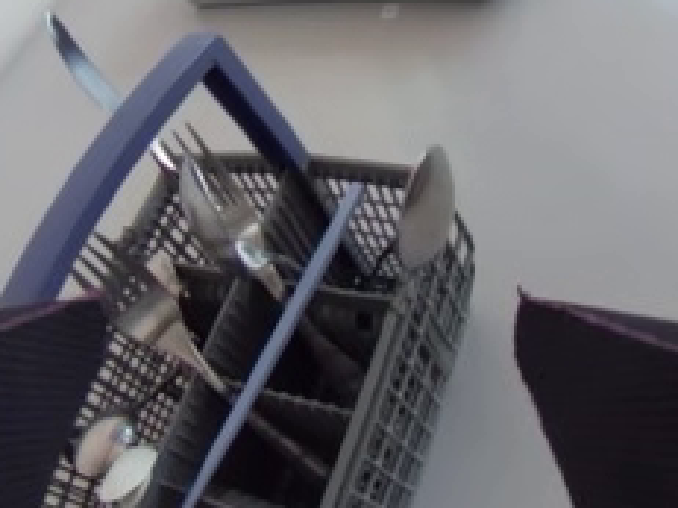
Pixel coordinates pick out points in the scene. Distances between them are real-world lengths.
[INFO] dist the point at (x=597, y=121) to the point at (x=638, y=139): 3.2 centimetres
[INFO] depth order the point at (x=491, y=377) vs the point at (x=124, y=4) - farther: The point at (x=124, y=4)
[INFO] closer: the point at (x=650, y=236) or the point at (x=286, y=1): The point at (x=650, y=236)
